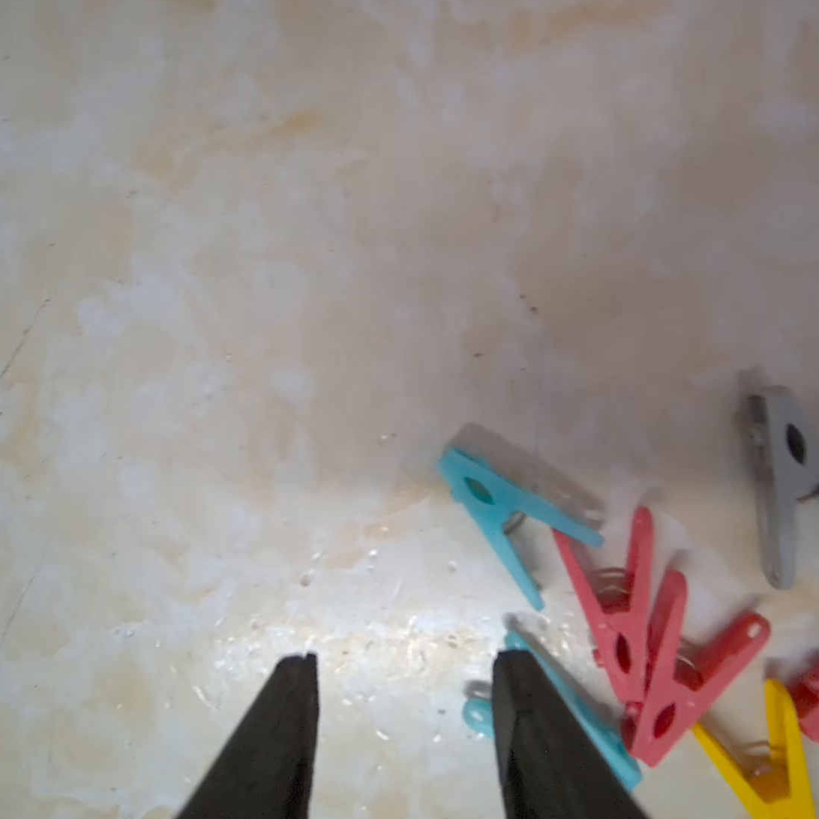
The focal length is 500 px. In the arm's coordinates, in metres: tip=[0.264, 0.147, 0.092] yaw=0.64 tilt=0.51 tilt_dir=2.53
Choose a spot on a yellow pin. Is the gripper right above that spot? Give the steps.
Yellow pin: pixel (773, 775)
Where the gripper would land: (453, 568)
Gap right in the picture ≈ 0.101 m
Gap up in the picture ≈ -0.054 m
Picture right, in the arm's axes = (cos(yaw), sin(yaw)) = (cos(0.64), sin(0.64)) = (0.802, 0.597)
Picture up, in the arm's axes = (-sin(yaw), cos(yaw)) = (-0.597, 0.802)
Move = gap right × picture right + gap up × picture up = 0.101 × (0.802, 0.597) + (-0.054) × (-0.597, 0.802) = (0.113, 0.017) m
Goal = tip + move = (0.264, 0.147) + (0.113, 0.017) = (0.377, 0.164) m
Distance to move = √(0.113² + 0.017²) = 0.114 m
Lined up (within 0.02 m)? 0.114 ≥ 0.02, so no
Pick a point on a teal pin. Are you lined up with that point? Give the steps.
Teal pin: pixel (505, 510)
Where the gripper would land: (453, 568)
Gap right in the picture ≈ 0.018 m
Gap up in the picture ≈ 0.022 m
Picture right, in the arm's axes = (cos(yaw), sin(yaw)) = (cos(0.64), sin(0.64)) = (0.802, 0.597)
Picture up, in the arm's axes = (-sin(yaw), cos(yaw)) = (-0.597, 0.802)
Move = gap right × picture right + gap up × picture up = 0.018 × (0.802, 0.597) + 0.022 × (-0.597, 0.802) = (0.001, 0.028) m
Goal = tip + move = (0.264, 0.147) + (0.001, 0.028) = (0.265, 0.175) m
Distance to move = √(0.001² + 0.028²) = 0.028 m
Lined up (within 0.02 m)? 0.028 ≥ 0.02, so no
